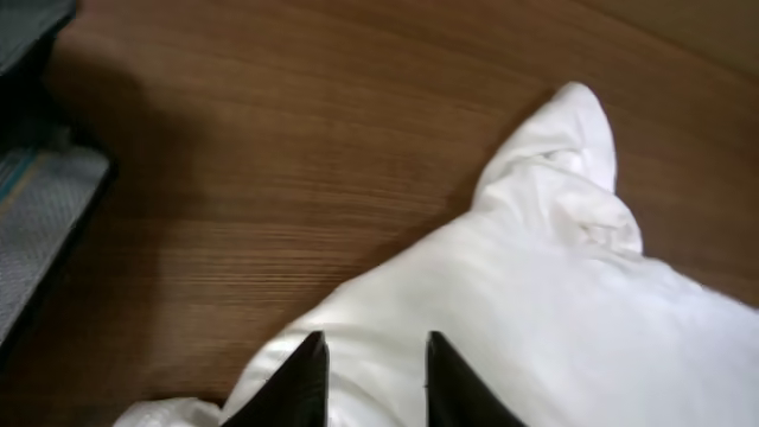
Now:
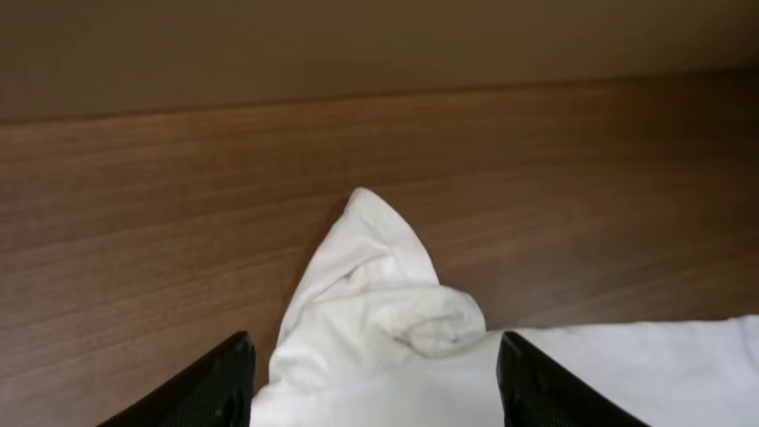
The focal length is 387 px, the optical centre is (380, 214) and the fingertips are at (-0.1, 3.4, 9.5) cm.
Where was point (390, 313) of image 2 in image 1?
[574, 202]
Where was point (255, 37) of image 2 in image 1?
out of view
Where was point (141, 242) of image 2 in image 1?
[383, 45]
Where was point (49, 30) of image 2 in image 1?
out of view
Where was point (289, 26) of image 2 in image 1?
out of view
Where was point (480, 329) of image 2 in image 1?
[640, 251]
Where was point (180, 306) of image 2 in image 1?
[408, 116]
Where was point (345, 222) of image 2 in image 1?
[560, 107]
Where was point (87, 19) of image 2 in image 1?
out of view
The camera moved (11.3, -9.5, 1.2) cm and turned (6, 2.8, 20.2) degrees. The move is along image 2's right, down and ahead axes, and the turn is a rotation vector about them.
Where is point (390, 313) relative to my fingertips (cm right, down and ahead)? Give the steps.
Same point in image 1: (574, 202)
Lens distortion: small
With the camera's turn undone = (574, 202) rotated by (-6, -2.8, -20.2) degrees = (542, 180)
Disparity in x = 542 - 390 = 152 px
Pixels from centre = 542 - 380 = 162 px
Depth = (focal length · move right - pixels from centre · move ahead) / disparity = (387 · 11.3 - 162 · 1.2) / 152 = (4373.1 - 194.4) / 152 = 4178.7 / 152 = 27.5 cm
Right of the camera = (x - centre x) · depth / focal length = (390 - 380) · 27.5 / 387 = 0.7 cm
Down from the camera = (y - centre y) · depth / focal length = (313 - 214) · 27.5 / 387 = 7.0 cm
Offset = (right, down, depth) - fingertips = (0.7, 7.0, 27.5) - (-0.1, 3.4, 9.5) = (0.8, 3.6, 18.0) cm
Between the fingers? no
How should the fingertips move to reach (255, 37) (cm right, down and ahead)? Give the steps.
Same point in image 1: out of view, so can't triangulate
Depth ≈ 26.8 cm
Right of the camera = (x - centre x) · depth / focal length = (255 - 380) · 26.8 / 387 = -8.7 cm
Down from the camera = (y - centre y) · depth / focal length = (37 - 214) · 26.8 / 387 = -12.3 cm
Offset = (right, down, depth) - fingertips = (-8.7, -12.3, 26.8) - (-0.1, 3.4, 9.5) = (-8.6, -15.7, 17.3) cm
Between the fingers? no
